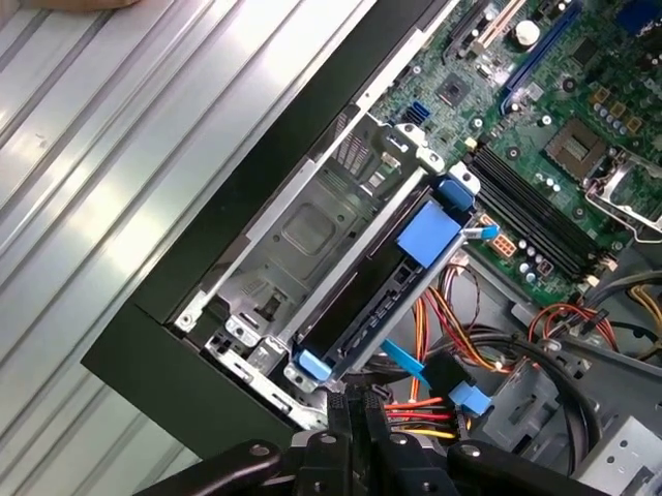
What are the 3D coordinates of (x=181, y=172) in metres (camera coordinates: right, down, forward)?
(-0.127, -0.069, 0.347)

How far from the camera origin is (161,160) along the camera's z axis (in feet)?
1.135

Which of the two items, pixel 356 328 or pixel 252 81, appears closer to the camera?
pixel 356 328

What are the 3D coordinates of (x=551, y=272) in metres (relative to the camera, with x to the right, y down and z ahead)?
(0.185, 0.016, 0.340)

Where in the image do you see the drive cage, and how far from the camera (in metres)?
(311, 238), 0.347 metres

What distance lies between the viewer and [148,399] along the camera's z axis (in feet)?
0.576

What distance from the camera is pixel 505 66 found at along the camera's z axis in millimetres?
335

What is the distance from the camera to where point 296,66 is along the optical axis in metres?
0.348

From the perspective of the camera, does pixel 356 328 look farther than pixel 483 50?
No

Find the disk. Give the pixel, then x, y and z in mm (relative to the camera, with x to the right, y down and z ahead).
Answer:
(362,311), at (15, 28, 198)

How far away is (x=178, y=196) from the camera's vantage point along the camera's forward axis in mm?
347

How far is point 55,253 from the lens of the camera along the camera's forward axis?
34.4 cm

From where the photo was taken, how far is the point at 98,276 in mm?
346

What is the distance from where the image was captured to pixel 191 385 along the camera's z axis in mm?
176

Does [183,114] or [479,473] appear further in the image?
[183,114]

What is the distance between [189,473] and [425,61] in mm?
335

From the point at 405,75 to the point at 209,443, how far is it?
290 mm

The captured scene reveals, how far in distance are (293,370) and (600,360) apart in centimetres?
22.4

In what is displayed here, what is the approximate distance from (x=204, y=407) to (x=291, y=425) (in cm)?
3.9
